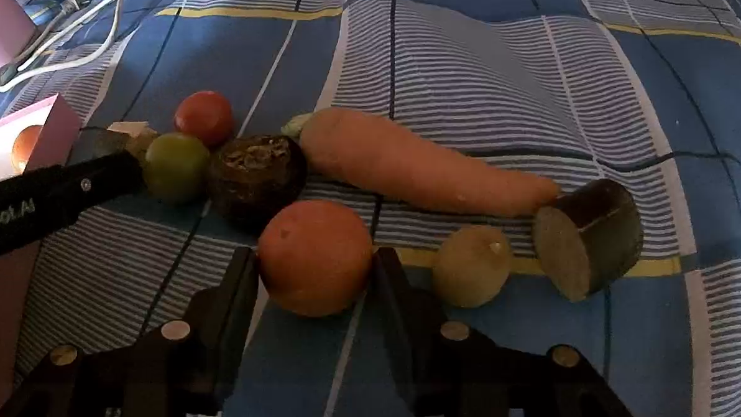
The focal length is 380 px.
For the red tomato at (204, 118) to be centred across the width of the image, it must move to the right.
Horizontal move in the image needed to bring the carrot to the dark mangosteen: left.
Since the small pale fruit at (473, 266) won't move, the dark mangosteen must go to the right in the image to meet it.
